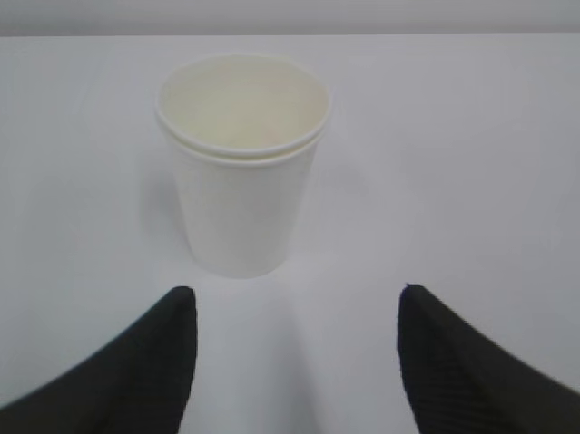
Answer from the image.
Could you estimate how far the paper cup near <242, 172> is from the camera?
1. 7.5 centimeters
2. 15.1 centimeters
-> 2.
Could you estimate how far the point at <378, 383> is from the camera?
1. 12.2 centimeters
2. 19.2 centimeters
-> 2.
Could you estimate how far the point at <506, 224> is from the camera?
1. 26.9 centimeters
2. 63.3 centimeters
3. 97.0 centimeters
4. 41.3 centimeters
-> 1.
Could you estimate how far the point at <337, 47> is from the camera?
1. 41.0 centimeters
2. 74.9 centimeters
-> 1.
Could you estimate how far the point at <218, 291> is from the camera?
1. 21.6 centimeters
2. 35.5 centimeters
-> 1.
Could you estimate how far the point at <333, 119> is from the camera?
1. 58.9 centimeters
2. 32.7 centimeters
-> 2.
